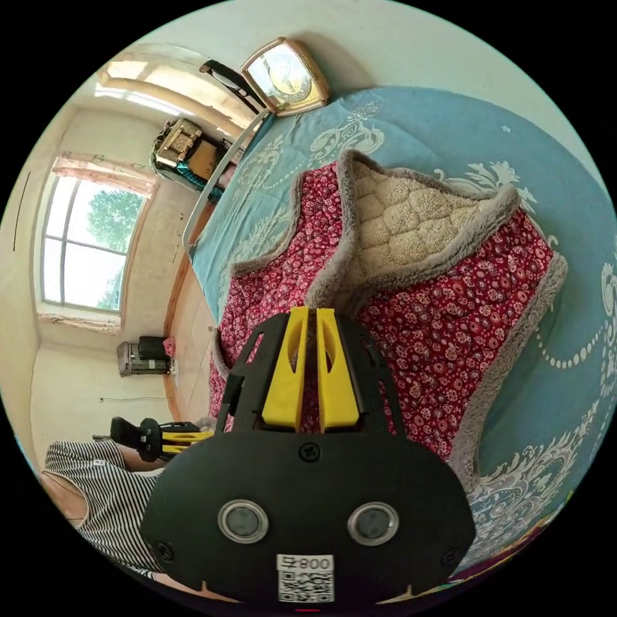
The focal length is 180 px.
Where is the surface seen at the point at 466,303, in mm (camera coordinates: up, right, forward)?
(12, 159, 144)

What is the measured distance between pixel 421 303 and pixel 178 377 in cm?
338.5

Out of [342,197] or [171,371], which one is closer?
[342,197]

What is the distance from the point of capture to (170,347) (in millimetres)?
2517

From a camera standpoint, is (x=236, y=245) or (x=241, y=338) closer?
(x=241, y=338)

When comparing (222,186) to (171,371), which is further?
(171,371)

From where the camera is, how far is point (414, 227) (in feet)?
0.639

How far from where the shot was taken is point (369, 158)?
225mm

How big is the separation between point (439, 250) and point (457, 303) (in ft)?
0.235

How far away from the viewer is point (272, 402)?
63 millimetres

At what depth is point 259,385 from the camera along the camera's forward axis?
0.068 m

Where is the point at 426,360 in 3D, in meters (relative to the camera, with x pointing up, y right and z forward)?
(-0.050, 0.123, 0.167)

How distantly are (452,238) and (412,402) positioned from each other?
198 millimetres

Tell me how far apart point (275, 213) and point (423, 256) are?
352 mm

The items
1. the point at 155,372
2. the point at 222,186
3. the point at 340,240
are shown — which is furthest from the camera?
the point at 155,372

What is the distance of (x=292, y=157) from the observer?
39.6 centimetres

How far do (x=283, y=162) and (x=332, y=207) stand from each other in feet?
1.128

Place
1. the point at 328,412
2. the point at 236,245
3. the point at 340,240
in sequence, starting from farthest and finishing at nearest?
1. the point at 236,245
2. the point at 340,240
3. the point at 328,412

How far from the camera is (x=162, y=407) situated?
2.372m

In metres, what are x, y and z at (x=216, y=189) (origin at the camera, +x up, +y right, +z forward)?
(1.389, -1.065, 1.569)

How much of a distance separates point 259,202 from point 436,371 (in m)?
0.555

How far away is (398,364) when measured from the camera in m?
0.184

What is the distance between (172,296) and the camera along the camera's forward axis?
2531mm
